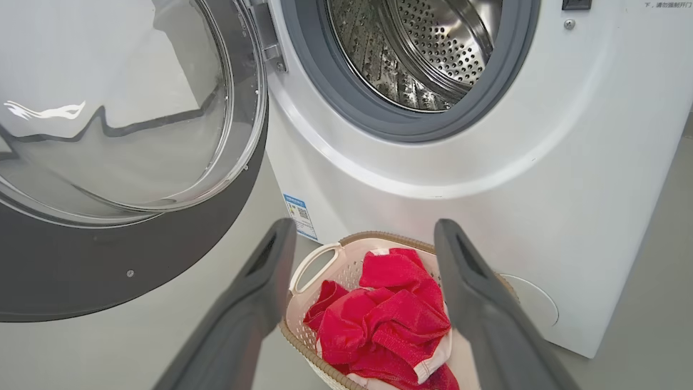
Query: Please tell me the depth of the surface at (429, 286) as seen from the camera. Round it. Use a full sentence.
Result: The range from the camera to the surface at (429, 286) is 19 inches.
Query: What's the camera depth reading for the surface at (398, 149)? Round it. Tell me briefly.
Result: The surface at (398, 149) is at a depth of 19 inches.
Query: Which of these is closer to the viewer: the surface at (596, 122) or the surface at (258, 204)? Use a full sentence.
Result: Comparing the surface at (596, 122) and the surface at (258, 204), the smaller distance from the camera belongs to the surface at (596, 122).
